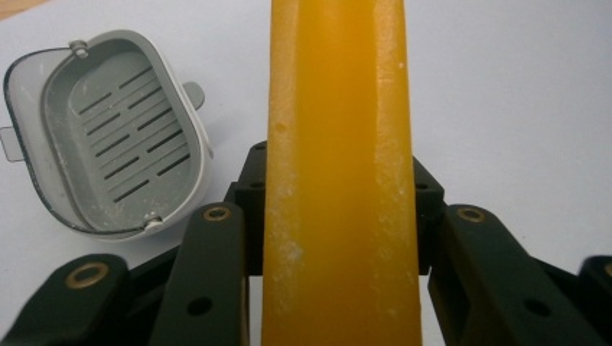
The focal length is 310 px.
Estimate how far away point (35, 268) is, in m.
0.195
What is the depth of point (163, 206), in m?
0.176
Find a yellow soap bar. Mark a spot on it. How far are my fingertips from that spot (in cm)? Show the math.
Where the fingertips would meet: at (334, 178), depth: about 11.2 cm
Yellow soap bar: at (341, 270), depth: about 6.8 cm
Forward = object depth - fingertip depth = 6.8 - 11.2 = -4.4 cm
Right of the fingertips: about -0.2 cm
Down from the fingertips: about 1.9 cm
Total distance = sqrt(forward^2 + right^2 + down^2) = sqrt((-4.4)^2 + (-0.2)^2 + 1.9^2) = 4.8 cm
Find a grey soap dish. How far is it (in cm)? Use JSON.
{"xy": [107, 136], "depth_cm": 19.5}
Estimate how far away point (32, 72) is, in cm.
18.0
